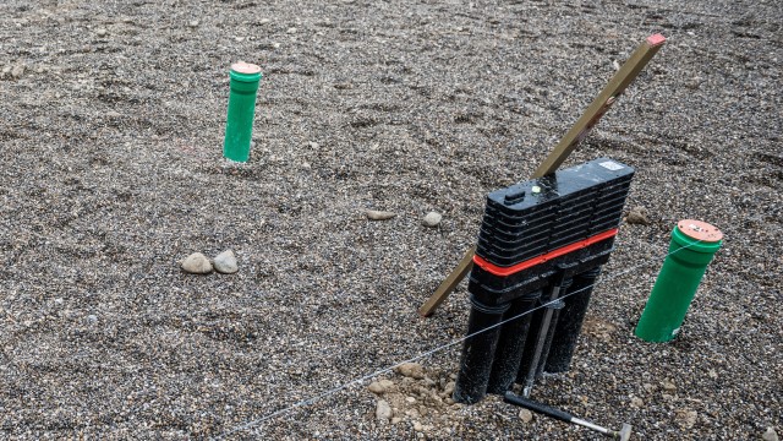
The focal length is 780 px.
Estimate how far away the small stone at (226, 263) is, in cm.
382.8
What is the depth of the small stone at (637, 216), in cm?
457.8
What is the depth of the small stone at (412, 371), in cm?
325.0
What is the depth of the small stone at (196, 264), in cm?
379.1
